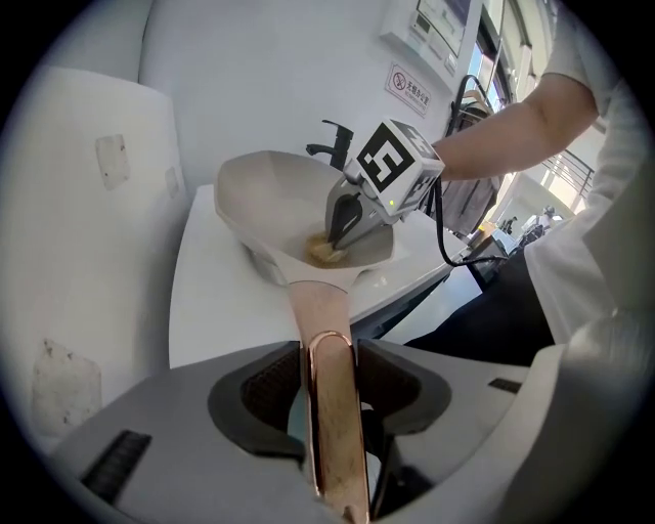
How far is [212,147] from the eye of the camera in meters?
0.273

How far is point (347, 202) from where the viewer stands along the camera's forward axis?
0.738 ft

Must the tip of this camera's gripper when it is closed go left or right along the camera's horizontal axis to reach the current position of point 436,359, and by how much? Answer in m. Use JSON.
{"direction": "right", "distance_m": 0.041}

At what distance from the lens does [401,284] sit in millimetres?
225

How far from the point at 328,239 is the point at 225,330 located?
0.196 metres

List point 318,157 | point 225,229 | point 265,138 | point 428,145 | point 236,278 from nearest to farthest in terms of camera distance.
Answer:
point 428,145 → point 236,278 → point 225,229 → point 265,138 → point 318,157

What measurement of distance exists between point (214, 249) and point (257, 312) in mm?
120

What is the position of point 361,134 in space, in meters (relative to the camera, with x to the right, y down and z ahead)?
(0.111, -0.435, 0.429)

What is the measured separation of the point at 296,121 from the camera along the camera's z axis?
0.327 metres

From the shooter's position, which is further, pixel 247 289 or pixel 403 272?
pixel 403 272

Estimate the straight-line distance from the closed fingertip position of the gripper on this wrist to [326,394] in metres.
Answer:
0.045

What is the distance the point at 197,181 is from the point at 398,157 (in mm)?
464

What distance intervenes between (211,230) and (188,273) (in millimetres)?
87

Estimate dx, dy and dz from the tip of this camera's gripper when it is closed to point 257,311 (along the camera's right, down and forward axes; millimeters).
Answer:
(-83, -2, 39)

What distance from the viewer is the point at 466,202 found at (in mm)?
794

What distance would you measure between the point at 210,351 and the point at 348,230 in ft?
0.756

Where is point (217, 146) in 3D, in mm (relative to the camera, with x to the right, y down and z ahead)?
(-277, -288, 279)

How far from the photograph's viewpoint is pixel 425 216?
53.3 cm

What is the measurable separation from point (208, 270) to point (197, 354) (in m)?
0.101

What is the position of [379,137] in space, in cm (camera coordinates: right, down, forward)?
(4.7, -11.8, 11.8)

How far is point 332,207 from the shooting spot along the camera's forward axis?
0.242 metres

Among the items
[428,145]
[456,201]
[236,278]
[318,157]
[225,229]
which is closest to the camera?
[428,145]

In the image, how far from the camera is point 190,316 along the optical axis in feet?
0.408

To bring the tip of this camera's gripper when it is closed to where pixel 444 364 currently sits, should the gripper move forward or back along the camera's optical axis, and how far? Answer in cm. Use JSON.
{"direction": "back", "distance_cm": 6.1}

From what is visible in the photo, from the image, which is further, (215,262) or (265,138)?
(265,138)

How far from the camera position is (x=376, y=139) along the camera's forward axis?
122mm

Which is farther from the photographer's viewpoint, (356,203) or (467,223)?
(467,223)
